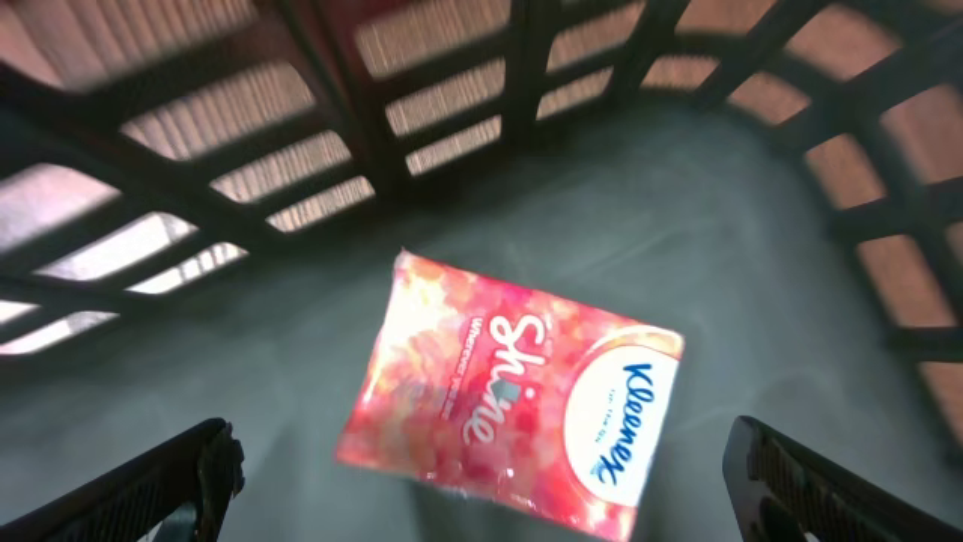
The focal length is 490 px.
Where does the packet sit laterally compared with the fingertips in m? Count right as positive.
0.008

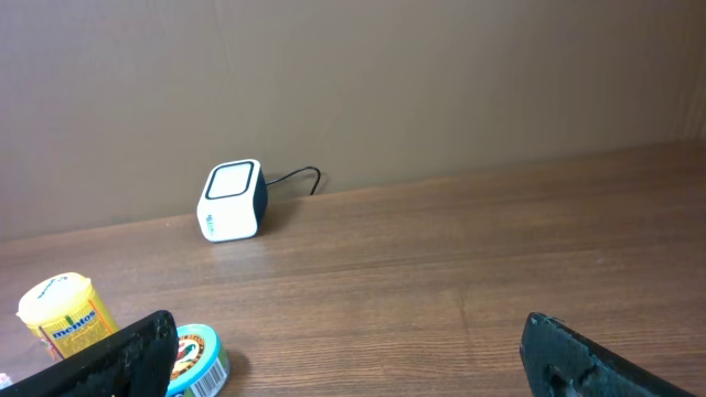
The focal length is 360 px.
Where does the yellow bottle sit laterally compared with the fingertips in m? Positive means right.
-0.200

